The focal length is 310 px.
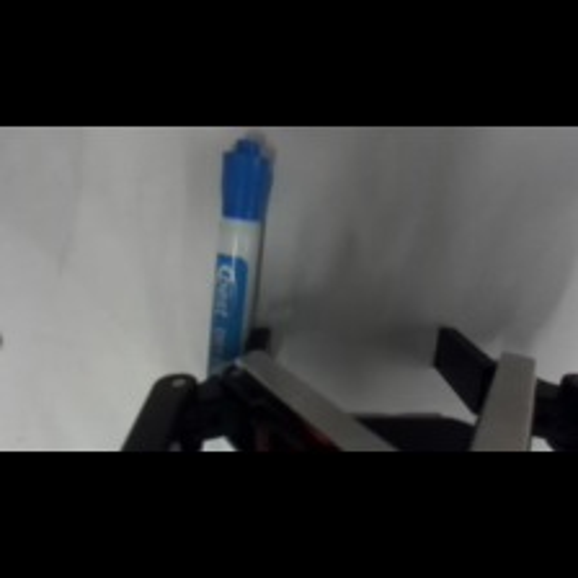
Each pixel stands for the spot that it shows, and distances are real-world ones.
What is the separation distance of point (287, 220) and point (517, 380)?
97 mm

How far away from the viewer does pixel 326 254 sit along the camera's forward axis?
136 millimetres

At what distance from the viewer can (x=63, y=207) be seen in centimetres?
12.8

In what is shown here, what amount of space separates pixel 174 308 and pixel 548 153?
171 mm

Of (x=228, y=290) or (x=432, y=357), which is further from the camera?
(x=432, y=357)

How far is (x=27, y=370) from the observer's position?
0.478 ft

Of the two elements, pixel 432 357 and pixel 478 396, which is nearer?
pixel 478 396

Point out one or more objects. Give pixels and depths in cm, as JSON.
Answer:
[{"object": "blue pen", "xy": [238, 264], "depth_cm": 12.7}]

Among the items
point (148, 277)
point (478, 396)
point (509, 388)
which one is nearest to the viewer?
point (509, 388)

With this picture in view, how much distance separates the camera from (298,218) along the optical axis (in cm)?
13.2

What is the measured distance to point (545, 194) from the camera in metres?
0.132

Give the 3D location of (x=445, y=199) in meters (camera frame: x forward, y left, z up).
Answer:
(0.131, -0.065, 0.039)

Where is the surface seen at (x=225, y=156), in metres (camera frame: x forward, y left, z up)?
(0.118, 0.024, 0.052)

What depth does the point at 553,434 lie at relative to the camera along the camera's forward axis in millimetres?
100

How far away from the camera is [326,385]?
0.498 feet

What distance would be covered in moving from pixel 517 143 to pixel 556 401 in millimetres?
100

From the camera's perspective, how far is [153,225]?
0.428 feet

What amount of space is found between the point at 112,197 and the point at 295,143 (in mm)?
78
